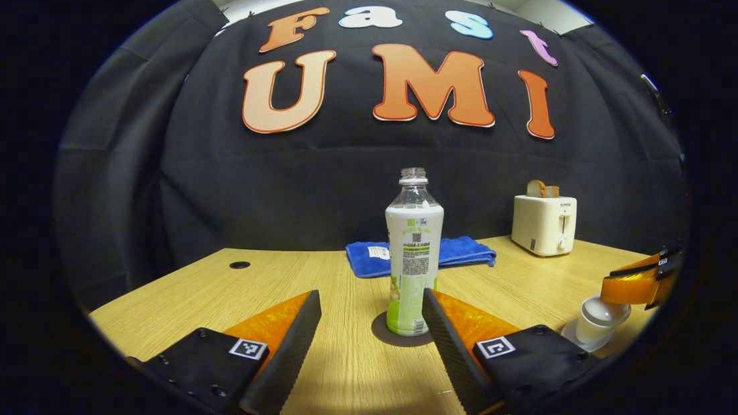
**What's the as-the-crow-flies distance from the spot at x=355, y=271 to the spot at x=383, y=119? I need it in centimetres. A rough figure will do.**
Around 46 centimetres

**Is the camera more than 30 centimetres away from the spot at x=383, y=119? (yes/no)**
Yes

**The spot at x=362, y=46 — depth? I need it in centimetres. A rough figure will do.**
Around 50 centimetres

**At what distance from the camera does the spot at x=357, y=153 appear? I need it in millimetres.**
Around 580 millimetres

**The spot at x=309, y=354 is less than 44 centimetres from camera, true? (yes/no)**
Yes

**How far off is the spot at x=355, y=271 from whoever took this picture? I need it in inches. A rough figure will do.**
Around 19 inches

